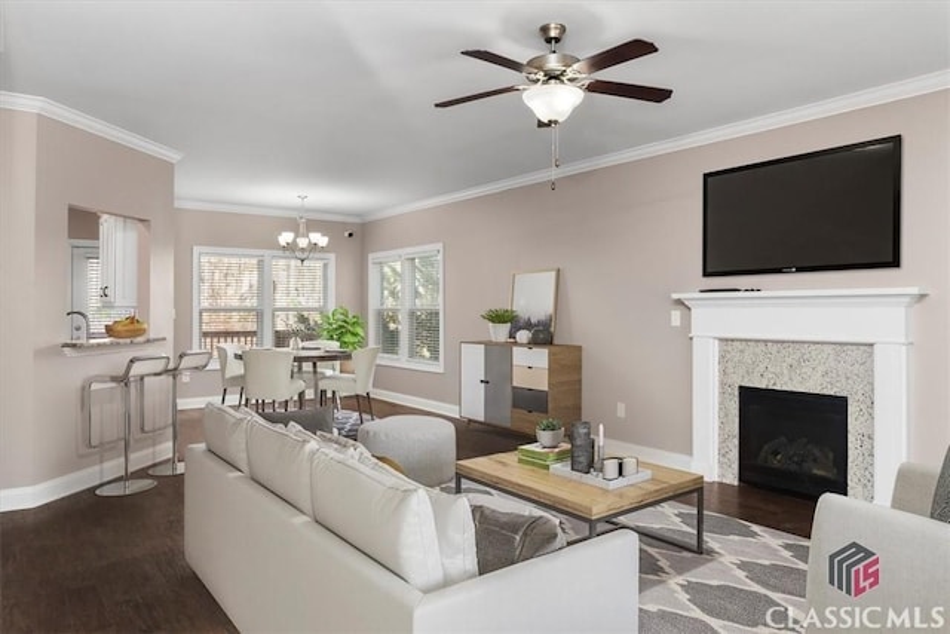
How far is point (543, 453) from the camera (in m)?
3.354
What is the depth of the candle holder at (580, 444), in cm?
310.4
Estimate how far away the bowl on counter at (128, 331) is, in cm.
472.3
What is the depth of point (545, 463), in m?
3.328
